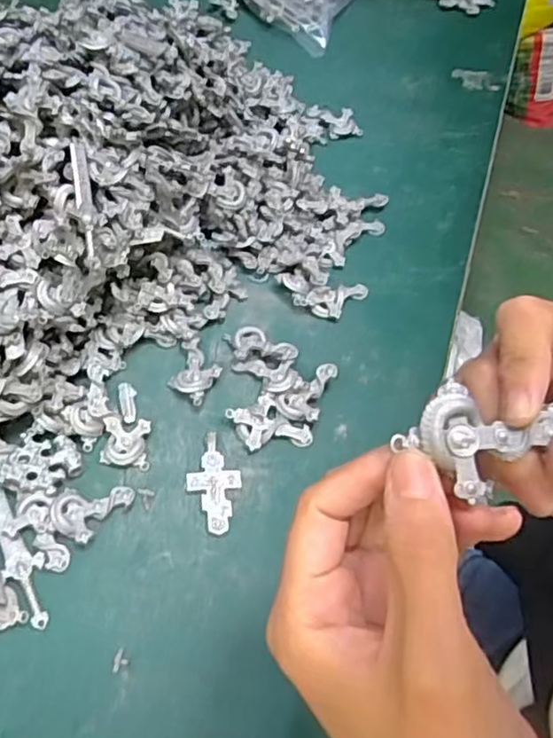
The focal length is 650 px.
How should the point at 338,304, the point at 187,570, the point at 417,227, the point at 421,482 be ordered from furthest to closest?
the point at 417,227
the point at 338,304
the point at 187,570
the point at 421,482

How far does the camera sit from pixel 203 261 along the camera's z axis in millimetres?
438

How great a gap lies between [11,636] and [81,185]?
0.24m

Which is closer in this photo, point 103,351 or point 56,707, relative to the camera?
point 56,707

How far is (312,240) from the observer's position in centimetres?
46.8

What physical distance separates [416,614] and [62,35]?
1.307ft

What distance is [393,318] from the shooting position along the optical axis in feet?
1.48

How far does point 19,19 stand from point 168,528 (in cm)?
32.8

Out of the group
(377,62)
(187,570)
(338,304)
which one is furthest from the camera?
(377,62)

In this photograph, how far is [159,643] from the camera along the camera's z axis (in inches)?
13.05

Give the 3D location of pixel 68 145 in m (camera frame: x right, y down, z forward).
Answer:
(-0.122, -0.132, 0.365)

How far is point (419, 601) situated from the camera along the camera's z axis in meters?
0.17

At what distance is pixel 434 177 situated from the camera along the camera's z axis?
1.760 ft

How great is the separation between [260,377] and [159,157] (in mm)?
157

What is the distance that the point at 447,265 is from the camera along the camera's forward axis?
481 millimetres

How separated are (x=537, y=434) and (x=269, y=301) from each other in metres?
0.27

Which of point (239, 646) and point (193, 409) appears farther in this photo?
point (193, 409)

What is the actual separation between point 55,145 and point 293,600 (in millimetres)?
297

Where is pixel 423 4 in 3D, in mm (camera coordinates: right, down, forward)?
(159, -396, 685)

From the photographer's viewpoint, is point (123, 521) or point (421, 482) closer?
point (421, 482)

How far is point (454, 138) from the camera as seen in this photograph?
1.846 feet

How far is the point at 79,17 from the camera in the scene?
394 millimetres

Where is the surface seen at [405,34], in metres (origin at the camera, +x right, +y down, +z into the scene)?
(0.132, -0.344, 0.650)
